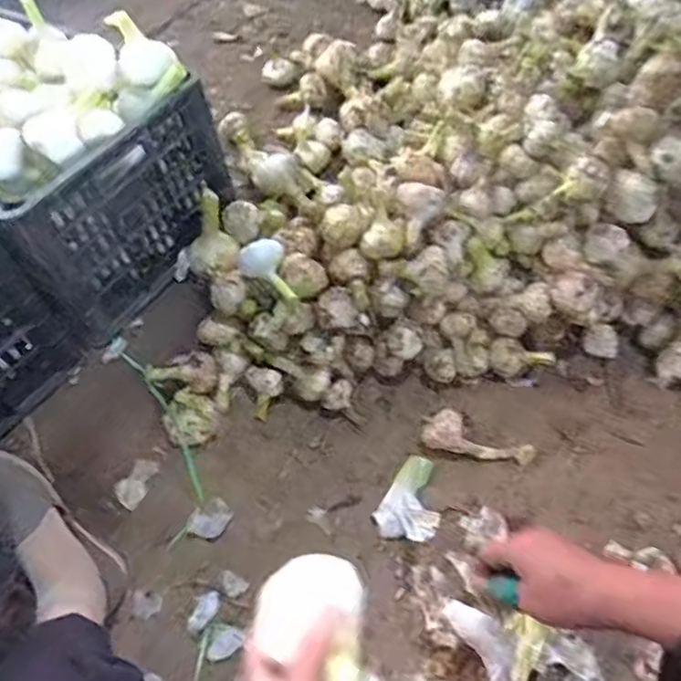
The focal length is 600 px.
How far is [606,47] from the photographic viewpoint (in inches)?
31.68

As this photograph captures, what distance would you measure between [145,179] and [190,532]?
0.44 metres

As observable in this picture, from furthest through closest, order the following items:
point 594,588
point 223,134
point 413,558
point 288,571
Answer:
point 223,134
point 413,558
point 594,588
point 288,571

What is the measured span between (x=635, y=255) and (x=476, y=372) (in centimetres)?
25.3

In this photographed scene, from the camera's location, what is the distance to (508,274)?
0.82 meters

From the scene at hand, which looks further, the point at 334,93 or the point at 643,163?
the point at 334,93

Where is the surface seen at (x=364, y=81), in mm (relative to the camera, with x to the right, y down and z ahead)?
(41, -443, 1030)

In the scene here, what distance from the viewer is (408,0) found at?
4.005 ft

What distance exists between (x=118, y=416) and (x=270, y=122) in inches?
22.42

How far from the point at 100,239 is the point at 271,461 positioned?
356mm

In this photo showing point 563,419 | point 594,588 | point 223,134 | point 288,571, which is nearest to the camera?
point 288,571

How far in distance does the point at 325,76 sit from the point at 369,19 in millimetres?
298

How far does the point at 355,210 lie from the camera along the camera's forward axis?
78.7 cm

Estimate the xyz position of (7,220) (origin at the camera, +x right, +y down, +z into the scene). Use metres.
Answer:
(-0.334, -0.121, 0.605)

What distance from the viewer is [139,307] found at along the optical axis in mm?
820

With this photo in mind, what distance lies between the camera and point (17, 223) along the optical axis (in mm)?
612

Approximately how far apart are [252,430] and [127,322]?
0.728 feet

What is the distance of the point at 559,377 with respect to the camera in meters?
0.84

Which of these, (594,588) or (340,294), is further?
(340,294)

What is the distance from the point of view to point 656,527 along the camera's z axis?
0.73 metres

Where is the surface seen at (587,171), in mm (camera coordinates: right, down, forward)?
(299, -205, 730)

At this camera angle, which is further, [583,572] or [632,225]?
[632,225]

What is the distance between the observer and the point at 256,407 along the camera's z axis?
0.85m
